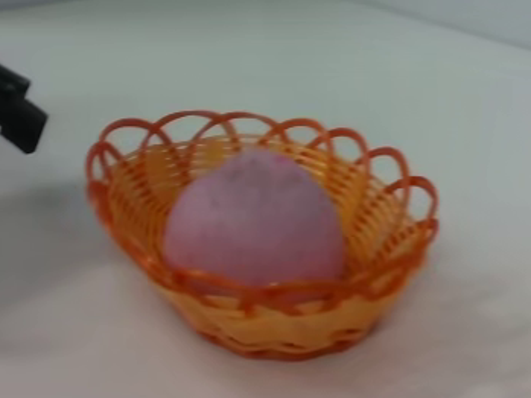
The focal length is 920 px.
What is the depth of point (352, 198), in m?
0.390
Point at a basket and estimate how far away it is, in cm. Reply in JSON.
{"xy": [134, 187], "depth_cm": 41.1}
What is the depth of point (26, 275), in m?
0.389
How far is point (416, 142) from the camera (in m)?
0.523
